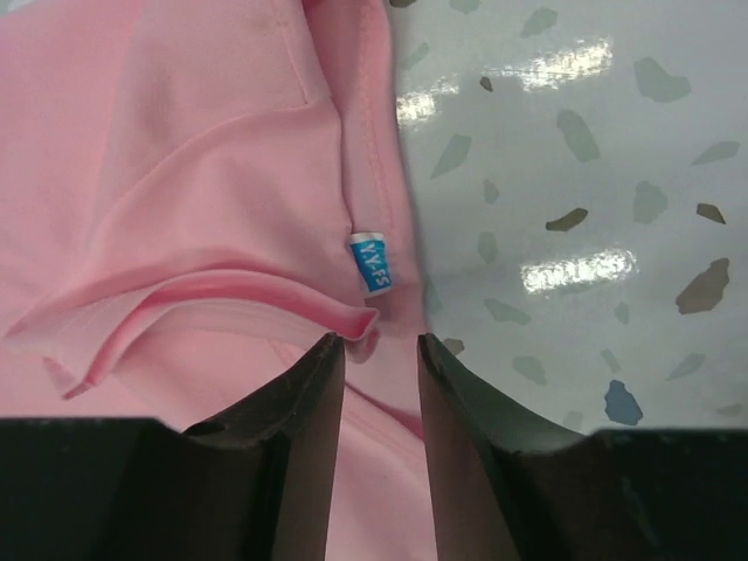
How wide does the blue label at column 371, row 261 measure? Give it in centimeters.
about 1.2 cm

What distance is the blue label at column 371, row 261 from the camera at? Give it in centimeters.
about 16.9 cm

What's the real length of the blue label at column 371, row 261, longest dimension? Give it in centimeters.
about 2.3 cm

